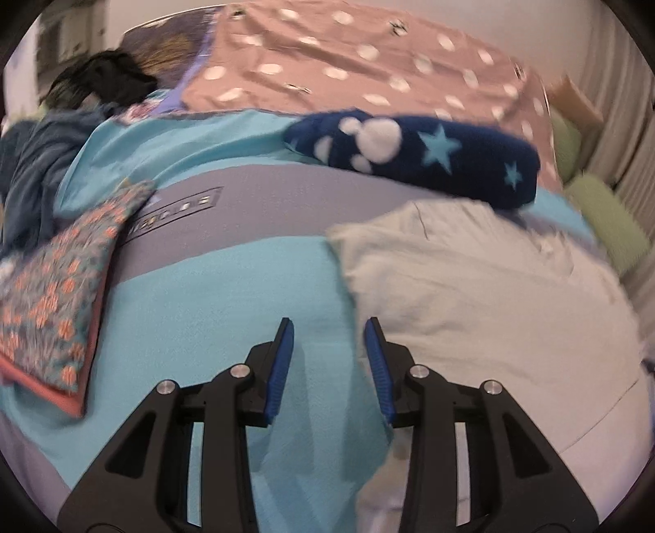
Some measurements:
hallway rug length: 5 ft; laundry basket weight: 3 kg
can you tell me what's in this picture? a black gripper with blue fingertips is in front of a bed with a blue and grey cover, a crumpled cream garment, a navy rolled-up fabric with stars and dots, a pink dotted cloth and some other fabrics piled around.
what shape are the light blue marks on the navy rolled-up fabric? five-pointed stars
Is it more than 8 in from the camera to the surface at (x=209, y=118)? yes
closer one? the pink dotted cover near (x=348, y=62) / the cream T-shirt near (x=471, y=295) cream T-shirt
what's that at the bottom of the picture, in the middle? it's a black two-fingered gripper with blue pads on its tips.
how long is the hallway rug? the hallway rug is 5 ft long.
